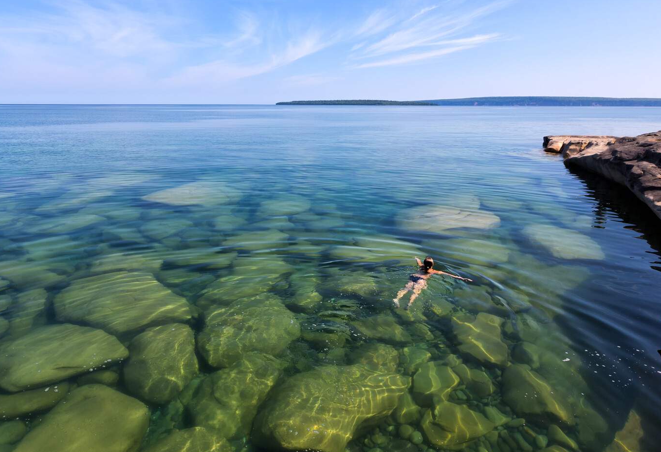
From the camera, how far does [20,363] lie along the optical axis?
6.08 metres

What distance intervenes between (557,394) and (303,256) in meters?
6.42

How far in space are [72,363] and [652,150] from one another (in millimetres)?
21466

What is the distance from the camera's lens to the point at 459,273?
10.3 meters

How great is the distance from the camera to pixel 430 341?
772cm

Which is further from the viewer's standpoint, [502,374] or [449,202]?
[449,202]

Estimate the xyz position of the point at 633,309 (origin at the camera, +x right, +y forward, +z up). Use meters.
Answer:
(6.22, 9.10, -1.66)

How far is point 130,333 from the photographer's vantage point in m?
7.27

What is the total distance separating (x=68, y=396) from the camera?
5647 millimetres

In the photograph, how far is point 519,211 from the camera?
16.7 metres

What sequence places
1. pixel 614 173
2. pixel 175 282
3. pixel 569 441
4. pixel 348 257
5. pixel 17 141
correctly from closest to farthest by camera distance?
1. pixel 569 441
2. pixel 175 282
3. pixel 348 257
4. pixel 614 173
5. pixel 17 141

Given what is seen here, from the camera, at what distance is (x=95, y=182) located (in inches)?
777

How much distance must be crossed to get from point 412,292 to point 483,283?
1.90 m

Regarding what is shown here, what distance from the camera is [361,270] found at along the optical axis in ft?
33.9

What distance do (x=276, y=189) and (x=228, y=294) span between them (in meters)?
11.3

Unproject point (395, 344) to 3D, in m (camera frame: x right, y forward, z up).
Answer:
(1.13, 7.55, -2.15)

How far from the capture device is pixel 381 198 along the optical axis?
1815 cm

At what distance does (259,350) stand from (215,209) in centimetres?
943

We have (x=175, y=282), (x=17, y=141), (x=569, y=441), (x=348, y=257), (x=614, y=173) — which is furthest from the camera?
(x=17, y=141)

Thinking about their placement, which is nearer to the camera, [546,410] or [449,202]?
[546,410]

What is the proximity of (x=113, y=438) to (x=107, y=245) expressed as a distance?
25.2 ft

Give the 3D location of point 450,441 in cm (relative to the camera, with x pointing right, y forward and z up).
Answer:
(157, 576, -288)
